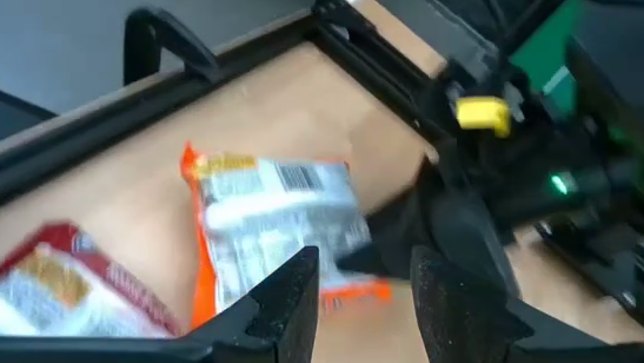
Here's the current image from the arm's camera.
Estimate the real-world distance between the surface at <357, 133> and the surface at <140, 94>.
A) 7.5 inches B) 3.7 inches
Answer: A)
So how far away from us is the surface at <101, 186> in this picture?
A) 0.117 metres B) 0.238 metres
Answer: B)
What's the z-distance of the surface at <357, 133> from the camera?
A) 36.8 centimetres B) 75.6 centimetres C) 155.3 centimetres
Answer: A)
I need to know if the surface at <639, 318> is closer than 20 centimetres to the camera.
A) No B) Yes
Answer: A)
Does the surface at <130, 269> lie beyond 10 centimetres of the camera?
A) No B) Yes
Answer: B)
